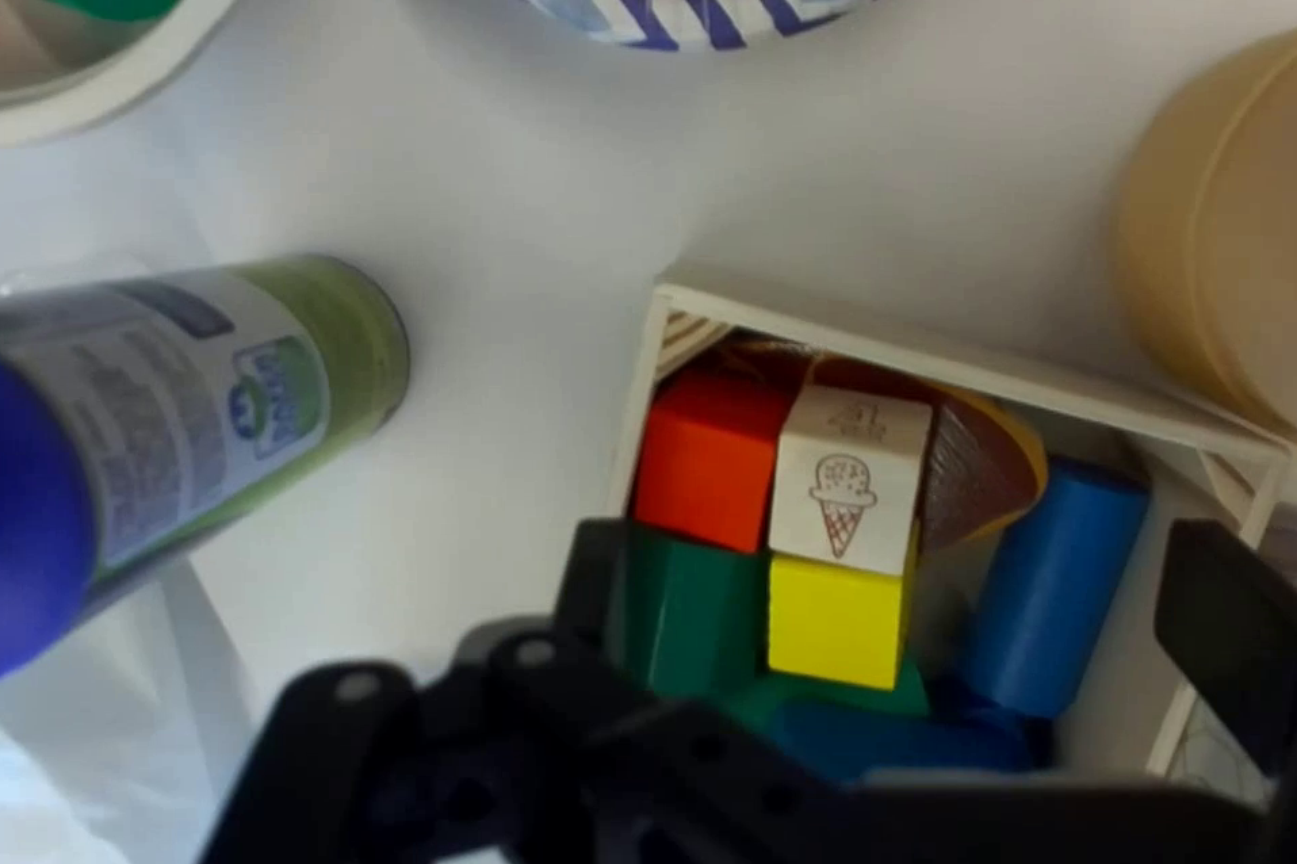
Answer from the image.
Input: The light wooden box — depth in mm?
Output: Approx. 207 millimetres.
Input: Hey, how wide's the white block @ (850,457) in mm?
Output: Approx. 30 millimetres.
Input: Please estimate how far the red block @ (706,466) lies from the light wooden box @ (1212,463). Report lengths in mm.
Output: Approx. 106 millimetres.
